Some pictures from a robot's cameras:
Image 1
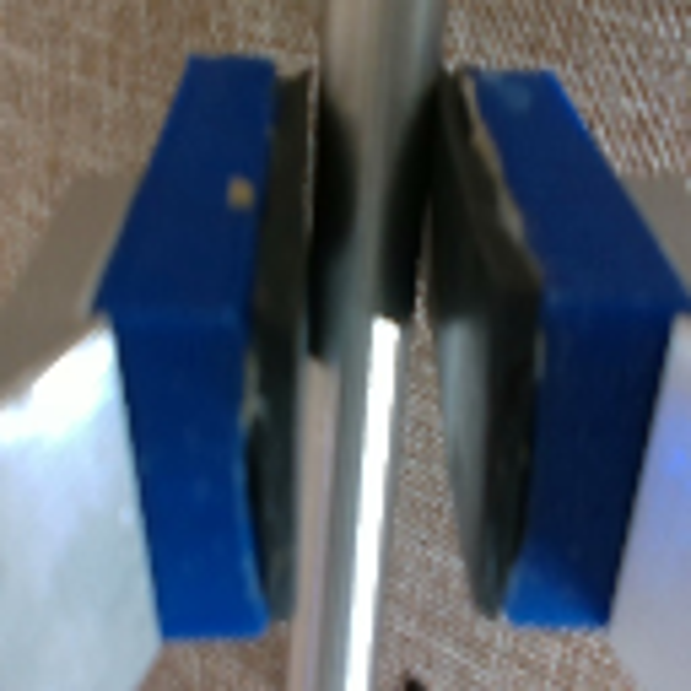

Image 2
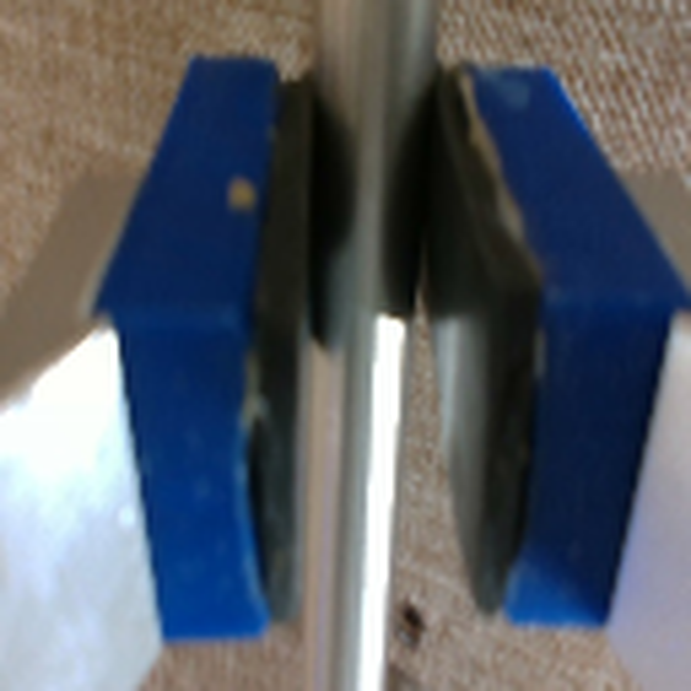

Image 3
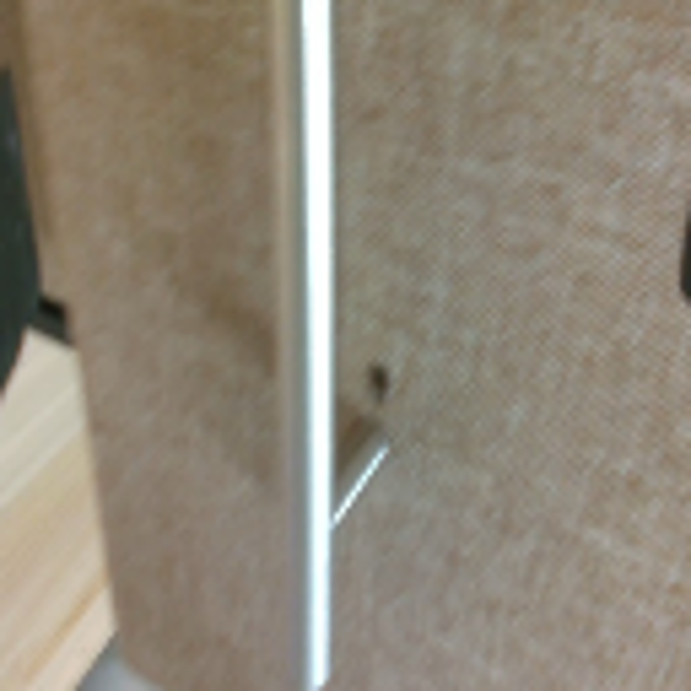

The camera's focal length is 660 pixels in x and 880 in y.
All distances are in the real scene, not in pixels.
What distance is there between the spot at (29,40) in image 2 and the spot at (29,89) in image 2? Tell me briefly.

Close to 0.016 meters.

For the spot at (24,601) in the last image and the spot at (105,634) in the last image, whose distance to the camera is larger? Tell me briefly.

Farther: the spot at (105,634) in the last image

